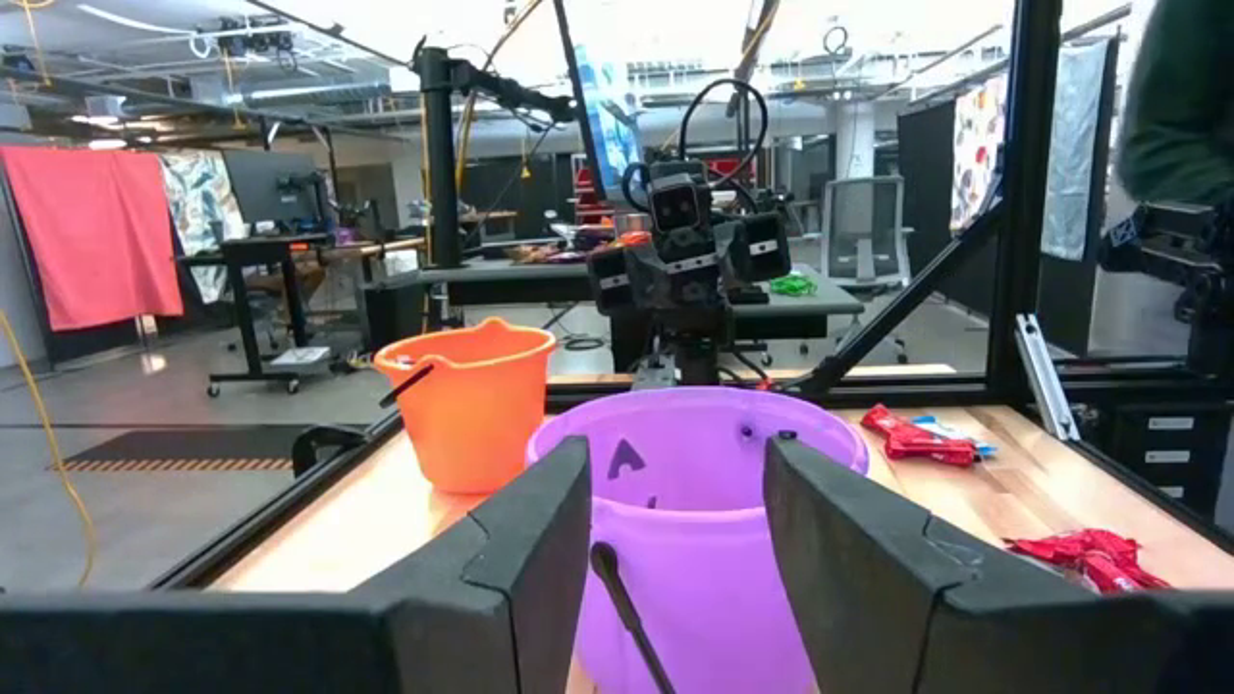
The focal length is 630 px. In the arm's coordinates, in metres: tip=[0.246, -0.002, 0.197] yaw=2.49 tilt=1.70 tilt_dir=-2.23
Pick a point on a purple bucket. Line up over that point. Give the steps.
Purple bucket: at (697, 521)
Where the gripper would land: below the picture
Error right in the picture ≈ 0.016 m
Error up in the picture ≈ 0.126 m
Picture right, in the arm's axes = (cos(yaw), sin(yaw)) = (cos(2.49), sin(2.49)) = (-0.795, 0.606)
Picture up, in the arm's axes = (-sin(yaw), cos(yaw)) = (-0.606, -0.795)
Move = error right × picture right + error up × picture up = 0.016 × (-0.795, 0.606) + 0.126 × (-0.606, -0.795) = (-0.089, -0.090) m
New position = tip + move = (0.246, -0.002) + (-0.089, -0.090) = (0.157, -0.092) m
Distance to move = √((-0.089)² + (-0.090)²) = 0.127 m
Already lined up (within 0.02 m)? 0.127 ≥ 0.02, so no
